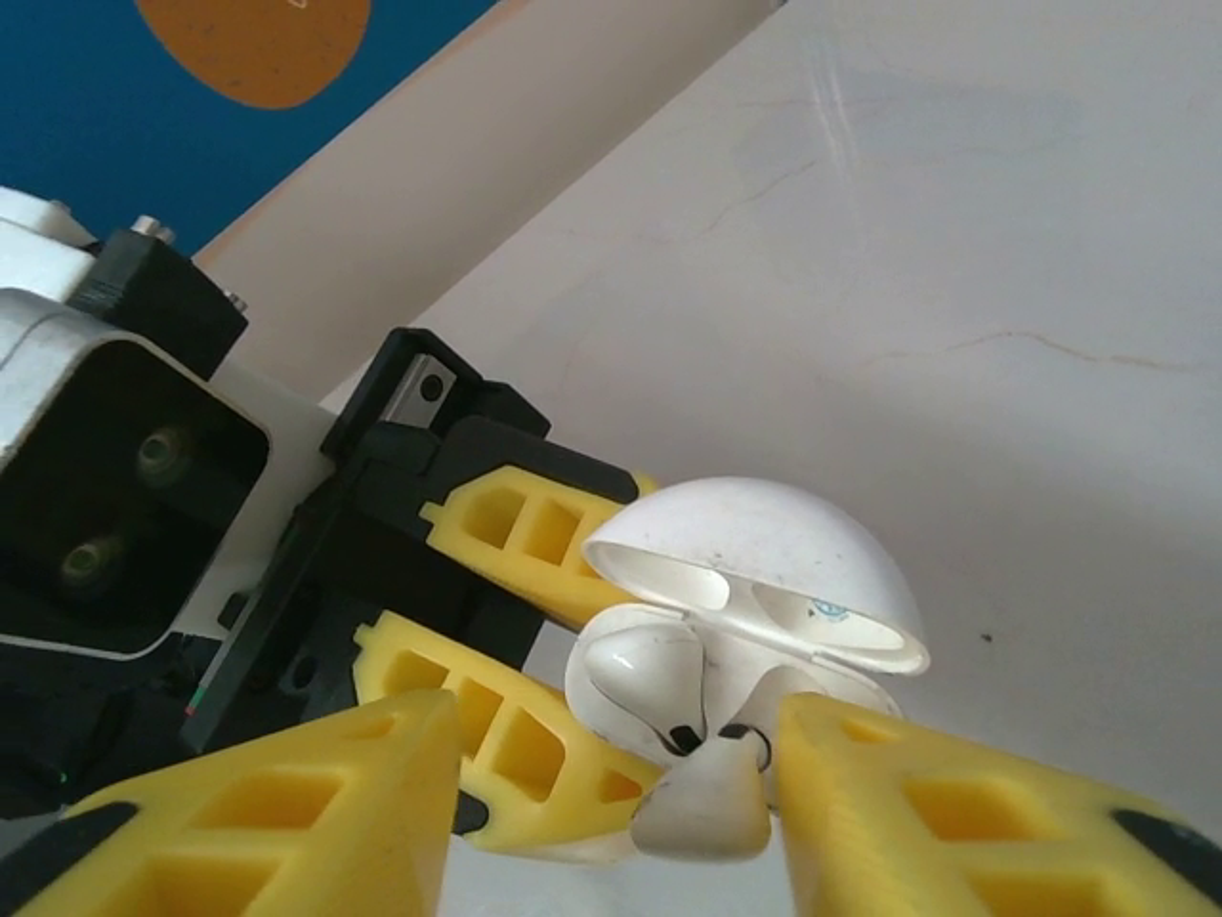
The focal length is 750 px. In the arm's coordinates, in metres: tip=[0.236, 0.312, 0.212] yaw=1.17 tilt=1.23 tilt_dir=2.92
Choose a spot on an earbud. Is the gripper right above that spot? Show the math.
Earbud: pixel (646, 669)
Spot straight below the gripper: (650, 753)
Error right in the picture ≈ 0.003 m
Error up in the picture ≈ 0.009 m
Picture right, in the arm's axes = (cos(yaw), sin(yaw)) = (cos(1.17), sin(1.17)) = (0.390, 0.921)
Picture up, in the arm's axes = (-sin(yaw), cos(yaw)) = (-0.921, 0.390)
Move = error right * picture right + error up * picture up = 0.003 * (0.390, 0.921) + 0.009 * (-0.921, 0.390) = (-0.007, 0.006) m
New position = tip + move = (0.236, 0.312) + (-0.007, 0.006) = (0.229, 0.318) m
Length of the move = sqrt((-0.007)^2 + 0.006^2) = 0.009 m
Lined up (within 0.02 m)? 0.009 < 0.02, so yes
